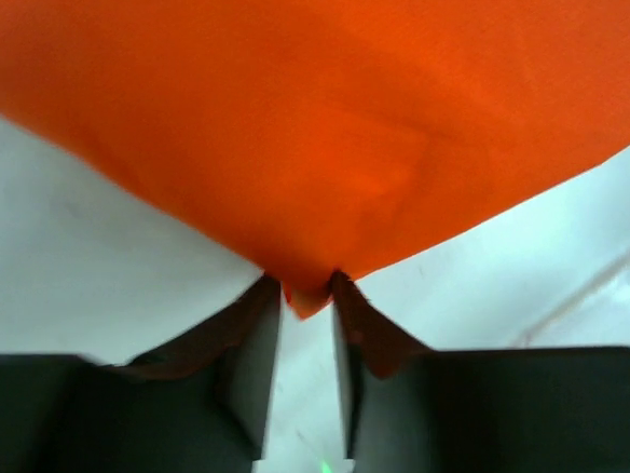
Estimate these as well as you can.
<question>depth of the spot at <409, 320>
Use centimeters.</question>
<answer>Looks like 22 centimetres.</answer>
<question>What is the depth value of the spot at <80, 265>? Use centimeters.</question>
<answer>Approximately 14 centimetres.</answer>
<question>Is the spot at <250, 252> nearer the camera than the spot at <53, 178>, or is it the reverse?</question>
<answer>The spot at <53, 178> is closer to the camera.</answer>
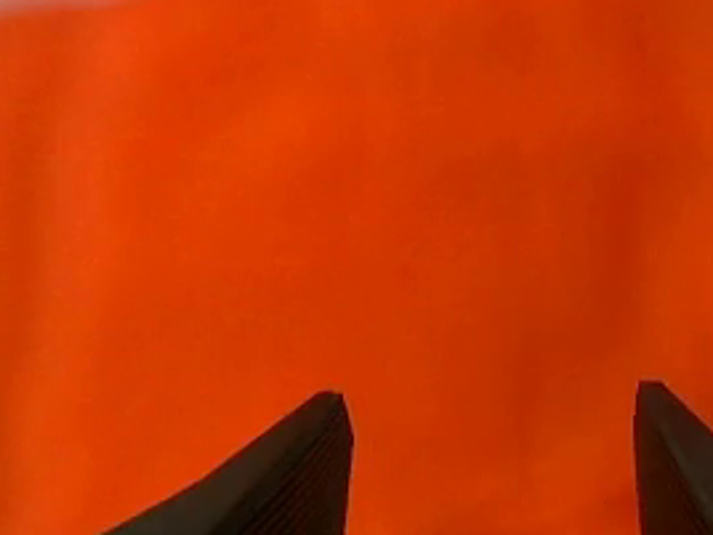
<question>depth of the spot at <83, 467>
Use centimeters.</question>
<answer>Looks like 42 centimetres.</answer>
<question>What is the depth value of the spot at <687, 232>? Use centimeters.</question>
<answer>Approximately 27 centimetres.</answer>
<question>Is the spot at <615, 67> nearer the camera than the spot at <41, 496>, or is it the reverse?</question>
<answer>The spot at <615, 67> is closer to the camera.</answer>
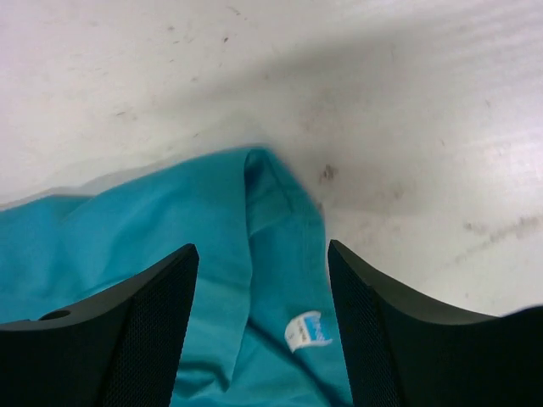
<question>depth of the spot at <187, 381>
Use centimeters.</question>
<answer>Looks like 26 centimetres.</answer>
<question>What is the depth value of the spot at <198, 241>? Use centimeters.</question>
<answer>Approximately 20 centimetres.</answer>
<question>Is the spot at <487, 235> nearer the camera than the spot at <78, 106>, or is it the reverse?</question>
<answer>The spot at <487, 235> is closer to the camera.</answer>
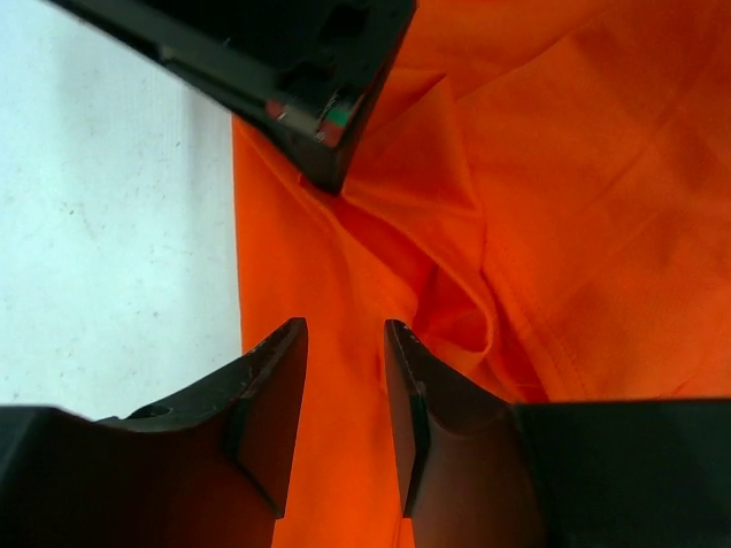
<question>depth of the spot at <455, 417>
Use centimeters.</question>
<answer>Looks like 7 centimetres.</answer>
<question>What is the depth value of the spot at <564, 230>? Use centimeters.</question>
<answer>Approximately 19 centimetres.</answer>
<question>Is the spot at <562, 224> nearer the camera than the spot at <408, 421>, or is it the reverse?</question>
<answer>The spot at <408, 421> is closer to the camera.</answer>
